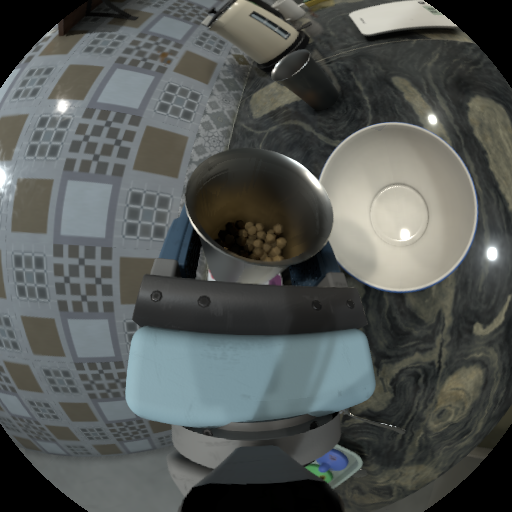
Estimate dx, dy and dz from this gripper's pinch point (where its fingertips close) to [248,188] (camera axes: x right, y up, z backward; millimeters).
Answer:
(0, 25, 6)

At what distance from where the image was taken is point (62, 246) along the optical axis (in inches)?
8.91

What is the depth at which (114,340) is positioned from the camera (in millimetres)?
325

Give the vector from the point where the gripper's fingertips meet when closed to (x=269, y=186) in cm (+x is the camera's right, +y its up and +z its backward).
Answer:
(1.4, 2.5, 1.0)

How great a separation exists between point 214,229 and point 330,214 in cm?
9.1

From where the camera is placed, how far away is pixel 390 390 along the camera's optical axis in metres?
0.137

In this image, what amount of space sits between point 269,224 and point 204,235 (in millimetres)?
88

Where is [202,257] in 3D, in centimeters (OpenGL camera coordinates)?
(-13.6, -0.4, -45.7)

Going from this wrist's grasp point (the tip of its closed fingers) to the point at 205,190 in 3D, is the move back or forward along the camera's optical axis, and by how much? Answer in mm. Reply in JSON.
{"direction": "back", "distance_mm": 32}

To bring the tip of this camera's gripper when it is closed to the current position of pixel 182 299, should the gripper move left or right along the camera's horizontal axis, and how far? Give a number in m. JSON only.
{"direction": "left", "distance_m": 0.021}

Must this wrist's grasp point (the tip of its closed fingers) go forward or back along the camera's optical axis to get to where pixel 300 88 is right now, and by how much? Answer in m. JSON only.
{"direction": "forward", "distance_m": 0.051}

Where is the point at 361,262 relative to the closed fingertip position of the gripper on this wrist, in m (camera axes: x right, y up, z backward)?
(0.105, -0.029, -0.026)

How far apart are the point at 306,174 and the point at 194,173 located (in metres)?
0.063

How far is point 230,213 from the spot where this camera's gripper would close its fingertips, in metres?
0.023

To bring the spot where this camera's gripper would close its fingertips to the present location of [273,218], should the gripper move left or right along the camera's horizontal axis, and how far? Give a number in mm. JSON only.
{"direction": "right", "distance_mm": 19}

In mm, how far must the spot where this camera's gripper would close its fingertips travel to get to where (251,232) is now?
17

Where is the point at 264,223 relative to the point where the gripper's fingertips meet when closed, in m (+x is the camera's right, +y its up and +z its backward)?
(0.012, 0.005, -0.024)

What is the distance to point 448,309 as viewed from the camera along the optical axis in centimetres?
10.7

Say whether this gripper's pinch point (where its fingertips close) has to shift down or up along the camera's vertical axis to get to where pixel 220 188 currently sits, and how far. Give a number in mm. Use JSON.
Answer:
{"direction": "up", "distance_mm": 21}

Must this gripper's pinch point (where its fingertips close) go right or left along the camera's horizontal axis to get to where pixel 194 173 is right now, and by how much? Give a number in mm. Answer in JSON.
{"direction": "left", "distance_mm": 25}
